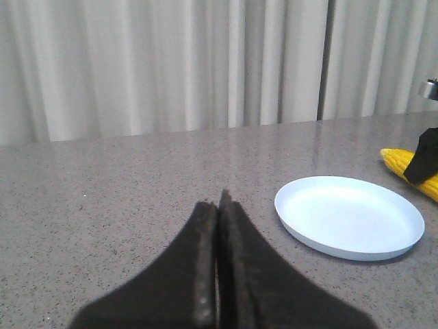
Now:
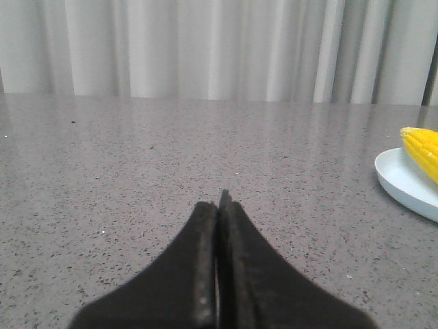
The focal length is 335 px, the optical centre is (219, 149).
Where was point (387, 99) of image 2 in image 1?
[290, 117]
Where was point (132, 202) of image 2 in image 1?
[70, 280]
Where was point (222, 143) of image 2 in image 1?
[148, 192]
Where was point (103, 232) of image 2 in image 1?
[49, 319]
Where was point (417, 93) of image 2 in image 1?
[312, 111]
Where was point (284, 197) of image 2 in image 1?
hidden
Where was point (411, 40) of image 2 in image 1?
[302, 67]
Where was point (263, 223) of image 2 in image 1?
hidden
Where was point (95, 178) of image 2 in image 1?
[30, 257]
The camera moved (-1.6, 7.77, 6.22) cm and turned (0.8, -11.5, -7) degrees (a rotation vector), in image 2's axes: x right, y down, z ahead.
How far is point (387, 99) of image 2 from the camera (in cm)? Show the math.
Same point in image 1: (290, 117)
Lens distortion: small
Without the rotation = (290, 117) rotated by (-0.8, 11.5, 7) degrees = (368, 133)
Disparity in y = 133 - 99 = 34 px
Pixels from centre = 133 - 149 = -16 px
Depth = (focal length * move down - pixels from centre * move ahead) / disparity = (335 * 7.77 - (-16) * 6.22) / 34 = (2602.95 - (-99.52)) / 34 = 2702.47 / 34 = 79.5 cm
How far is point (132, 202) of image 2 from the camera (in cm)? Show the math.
Same point in image 1: (70, 280)
Lens distortion: small
Without the rotation = (70, 280) rotated by (-0.8, 11.5, 7) degrees = (130, 262)
Disparity in y = 262 - 202 = 60 px
Pixels from centre = 262 - 149 = 113 px
Depth = (focal length * move down - pixels from centre * move ahead) / disparity = (335 * 7.77 - 113 * 6.22) / 60 = (2602.95 - 702.86) / 60 = 1900.09 / 60 = 31.7 cm
